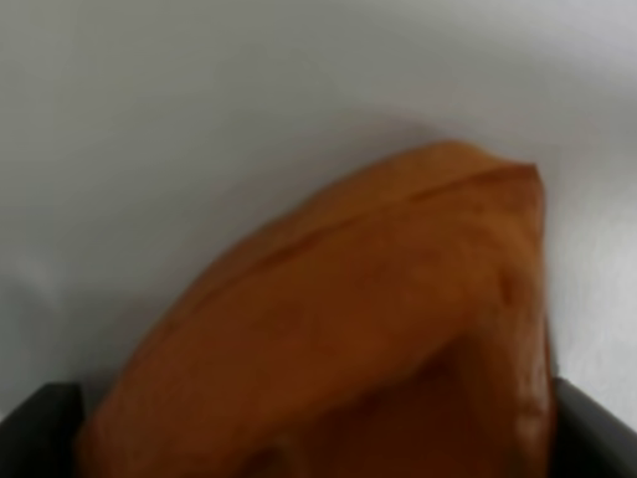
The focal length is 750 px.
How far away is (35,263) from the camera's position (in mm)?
105

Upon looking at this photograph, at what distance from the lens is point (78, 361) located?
11.2 centimetres

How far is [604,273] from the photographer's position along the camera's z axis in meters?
0.106

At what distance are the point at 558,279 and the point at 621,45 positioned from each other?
33mm

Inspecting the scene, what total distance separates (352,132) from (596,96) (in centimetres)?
3.0

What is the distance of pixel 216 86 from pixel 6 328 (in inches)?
1.96

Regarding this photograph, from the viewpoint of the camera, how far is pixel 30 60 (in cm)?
9.0

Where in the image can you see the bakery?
(329, 355)

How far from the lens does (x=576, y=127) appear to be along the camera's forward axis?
94 mm

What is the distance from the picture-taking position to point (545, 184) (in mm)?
99

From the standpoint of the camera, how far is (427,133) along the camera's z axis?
0.096 meters

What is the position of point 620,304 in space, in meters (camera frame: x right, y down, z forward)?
(0.042, 0.009, 0.108)

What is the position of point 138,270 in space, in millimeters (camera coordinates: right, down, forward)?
(-25, 4, 105)

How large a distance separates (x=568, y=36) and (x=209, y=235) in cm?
5.1

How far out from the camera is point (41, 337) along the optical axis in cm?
11.0
